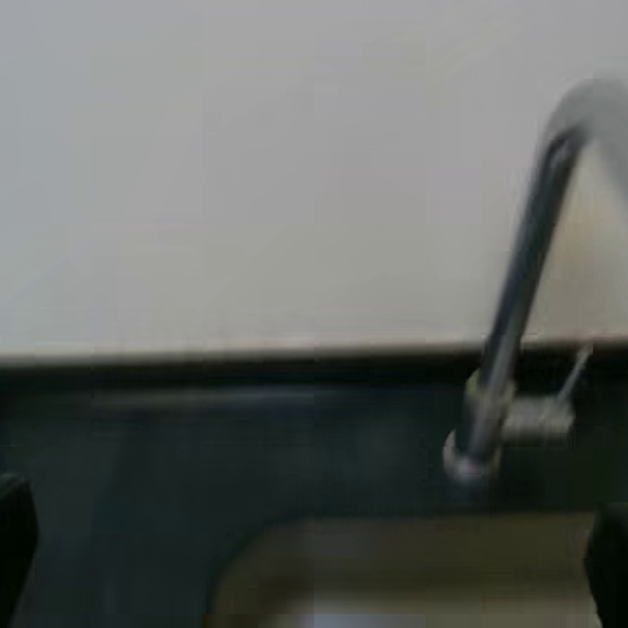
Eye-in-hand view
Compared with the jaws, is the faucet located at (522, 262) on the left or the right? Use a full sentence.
Measured against the claw, the faucet located at (522, 262) lies right.
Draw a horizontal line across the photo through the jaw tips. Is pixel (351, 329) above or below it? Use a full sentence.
Pixel (351, 329) appears above the jaw tips in the photo.
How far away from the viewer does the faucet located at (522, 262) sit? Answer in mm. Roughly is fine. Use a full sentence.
From where the picture was taken, the faucet located at (522, 262) is about 363 mm away.
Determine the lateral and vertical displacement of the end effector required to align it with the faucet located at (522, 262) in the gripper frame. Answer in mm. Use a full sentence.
The in-plane displacement from the gripper axis to the faucet located at (522, 262) amounts to 129 mm right and 64 mm down.
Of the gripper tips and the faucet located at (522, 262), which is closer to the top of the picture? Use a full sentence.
The faucet located at (522, 262) is closer to the top edge than the gripper tips.
